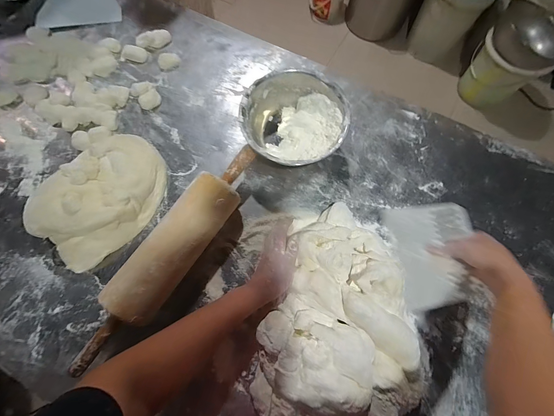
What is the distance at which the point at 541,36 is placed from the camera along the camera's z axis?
3.452 ft

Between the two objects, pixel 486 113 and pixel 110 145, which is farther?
pixel 486 113

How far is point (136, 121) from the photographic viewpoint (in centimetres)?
51.4

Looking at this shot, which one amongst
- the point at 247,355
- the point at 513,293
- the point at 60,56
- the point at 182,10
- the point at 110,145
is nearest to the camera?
the point at 513,293

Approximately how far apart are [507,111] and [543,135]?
0.223 metres

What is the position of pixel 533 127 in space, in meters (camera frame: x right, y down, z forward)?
(1.284, -0.404, 1.284)

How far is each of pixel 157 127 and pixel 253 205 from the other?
0.253 meters

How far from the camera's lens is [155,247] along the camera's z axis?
35.8 cm

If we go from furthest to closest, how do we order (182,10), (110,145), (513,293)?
(182,10) > (110,145) > (513,293)

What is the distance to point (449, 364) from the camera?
0.400 metres

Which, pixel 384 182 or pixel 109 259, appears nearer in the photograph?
pixel 109 259

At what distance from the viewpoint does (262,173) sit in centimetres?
49.9

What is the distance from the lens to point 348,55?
1.498m

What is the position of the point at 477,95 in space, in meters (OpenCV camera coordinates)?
(0.994, -0.557, 1.272)

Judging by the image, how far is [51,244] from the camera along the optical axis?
0.419 m

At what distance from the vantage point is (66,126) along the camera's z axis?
48.7 centimetres

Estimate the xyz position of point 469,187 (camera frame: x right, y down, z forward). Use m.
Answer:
(0.369, -0.038, 0.491)

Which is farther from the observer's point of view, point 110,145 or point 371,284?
point 110,145

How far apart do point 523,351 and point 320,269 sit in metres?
0.232

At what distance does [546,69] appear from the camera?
1.061 metres

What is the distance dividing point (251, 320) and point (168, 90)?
48.0 cm

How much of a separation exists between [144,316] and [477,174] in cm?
62.7

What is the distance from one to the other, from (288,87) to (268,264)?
0.338 metres
